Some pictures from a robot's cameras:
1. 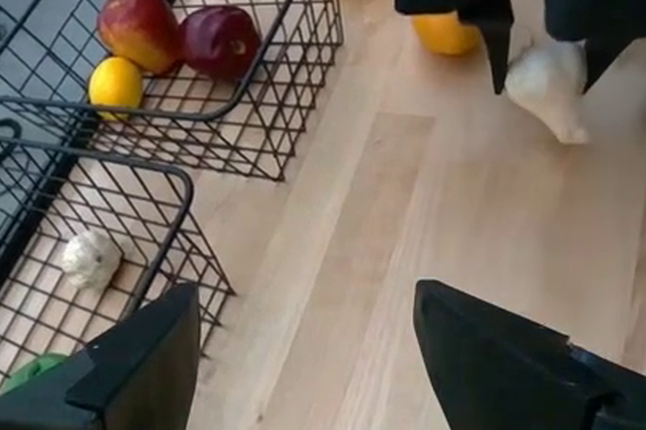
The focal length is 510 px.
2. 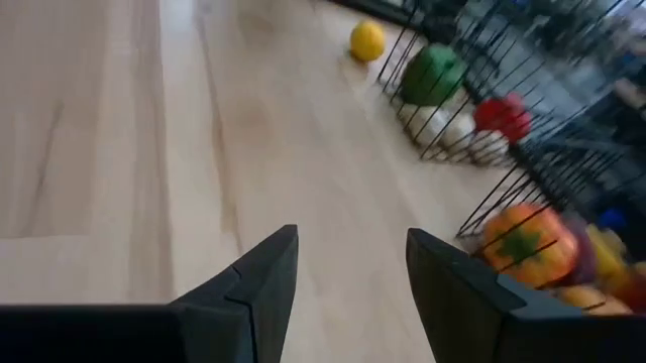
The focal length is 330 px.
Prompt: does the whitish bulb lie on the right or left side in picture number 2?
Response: right

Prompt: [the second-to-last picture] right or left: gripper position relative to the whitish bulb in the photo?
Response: left

